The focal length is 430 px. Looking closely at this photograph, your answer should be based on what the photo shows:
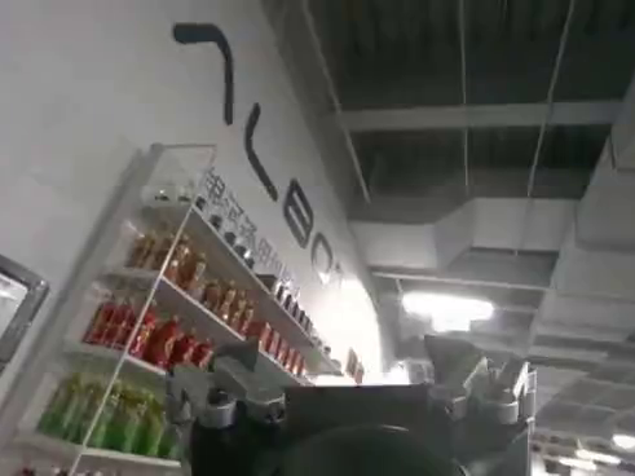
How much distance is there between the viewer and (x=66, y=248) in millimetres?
1631

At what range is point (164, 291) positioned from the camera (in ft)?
5.585

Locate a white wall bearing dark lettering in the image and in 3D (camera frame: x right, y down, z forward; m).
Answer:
[250,142], at (-0.460, -0.651, 2.966)

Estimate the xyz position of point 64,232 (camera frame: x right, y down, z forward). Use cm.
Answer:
(-95.6, -2.1, 162.5)

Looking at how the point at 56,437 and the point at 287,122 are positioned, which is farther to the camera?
the point at 287,122

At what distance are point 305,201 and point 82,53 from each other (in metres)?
2.497

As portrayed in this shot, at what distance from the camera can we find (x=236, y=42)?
9.087 ft

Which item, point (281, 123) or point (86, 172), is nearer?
point (86, 172)

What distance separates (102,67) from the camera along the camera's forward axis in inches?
70.10

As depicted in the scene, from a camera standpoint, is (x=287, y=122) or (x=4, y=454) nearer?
(x=4, y=454)

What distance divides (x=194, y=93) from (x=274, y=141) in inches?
41.47

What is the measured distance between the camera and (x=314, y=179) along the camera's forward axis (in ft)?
13.911

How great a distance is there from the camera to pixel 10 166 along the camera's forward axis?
4.702 feet

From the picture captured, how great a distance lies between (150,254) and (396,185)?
13.670 feet

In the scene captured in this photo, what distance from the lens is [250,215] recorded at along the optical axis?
9.861ft

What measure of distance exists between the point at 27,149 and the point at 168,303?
0.760 metres

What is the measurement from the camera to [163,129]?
7.037 ft

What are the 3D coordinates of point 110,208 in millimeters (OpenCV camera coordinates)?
(-878, -123, 1831)

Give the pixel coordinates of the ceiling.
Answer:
[501, 142]
